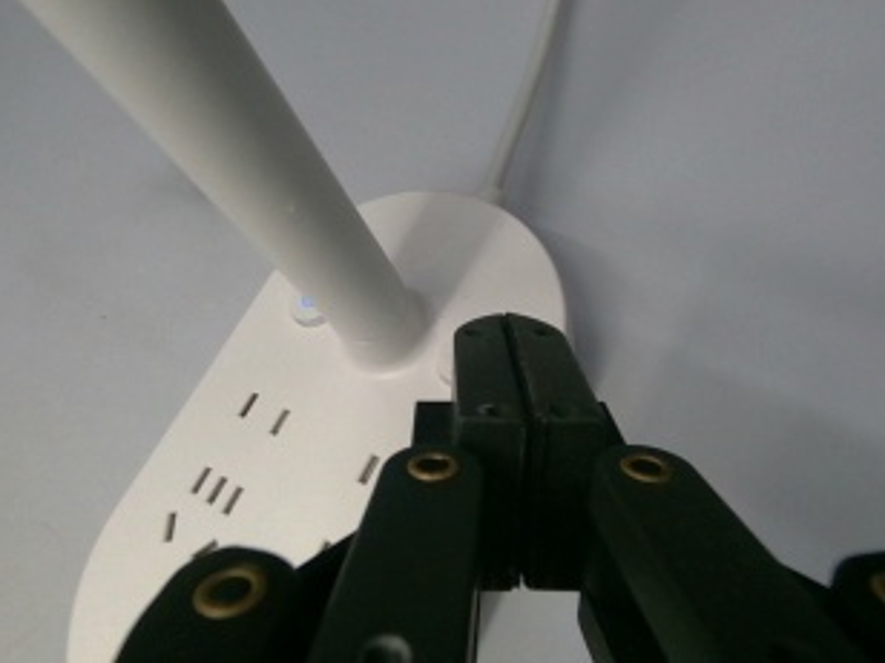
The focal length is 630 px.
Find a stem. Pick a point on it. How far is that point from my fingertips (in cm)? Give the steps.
Where the fingertips would meet: pixel (488, 354), depth: about 11.2 cm
Stem: pixel (219, 133), depth: about 9.9 cm
Forward = object depth - fingertip depth = 9.9 - 11.2 = -1.3 cm
Right of the fingertips: about -4.3 cm
Down from the fingertips: about -3.6 cm
Straight-line distance = sqrt(forward^2 + right^2 + down^2) = sqrt((-1.3)^2 + (-4.3)^2 + (-3.6)^2) = 5.8 cm
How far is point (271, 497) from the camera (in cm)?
16.6
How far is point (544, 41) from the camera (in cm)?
24.8
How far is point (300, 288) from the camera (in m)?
0.14
